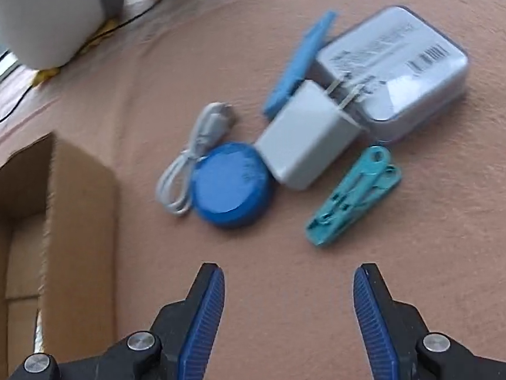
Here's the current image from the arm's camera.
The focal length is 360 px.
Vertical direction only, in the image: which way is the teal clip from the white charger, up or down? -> Down.
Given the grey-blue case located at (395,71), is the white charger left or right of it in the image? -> Left.
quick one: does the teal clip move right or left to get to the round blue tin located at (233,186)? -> Left.
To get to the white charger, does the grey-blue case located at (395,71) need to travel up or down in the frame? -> Down.
